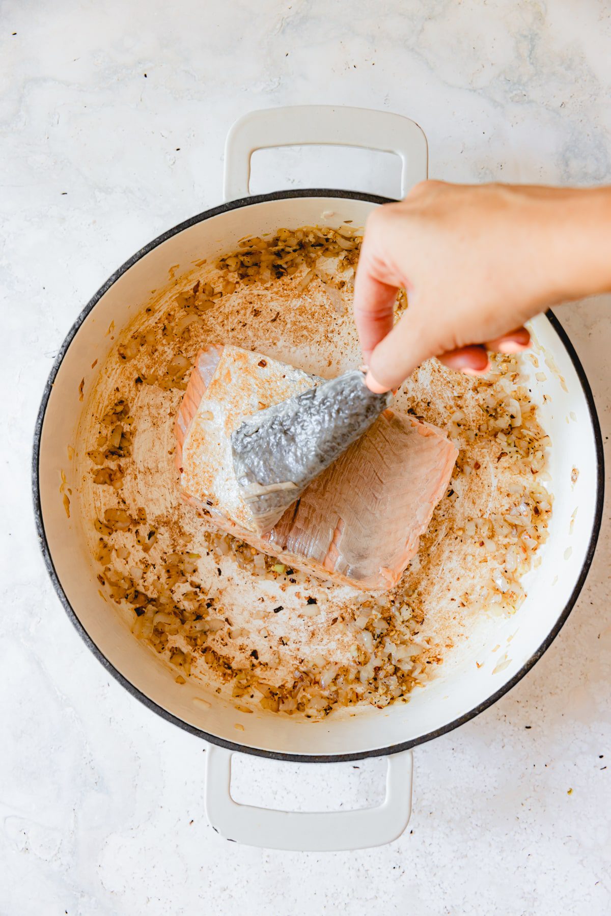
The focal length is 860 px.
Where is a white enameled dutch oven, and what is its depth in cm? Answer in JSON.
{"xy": [368, 722], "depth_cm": 48.5}
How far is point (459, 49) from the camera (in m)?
0.506
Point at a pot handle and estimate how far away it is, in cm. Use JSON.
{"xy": [307, 822], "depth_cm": 44.1}
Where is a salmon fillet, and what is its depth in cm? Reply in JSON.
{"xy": [337, 502], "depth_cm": 48.5}
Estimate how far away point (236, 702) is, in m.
0.500
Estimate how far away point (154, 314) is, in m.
0.506
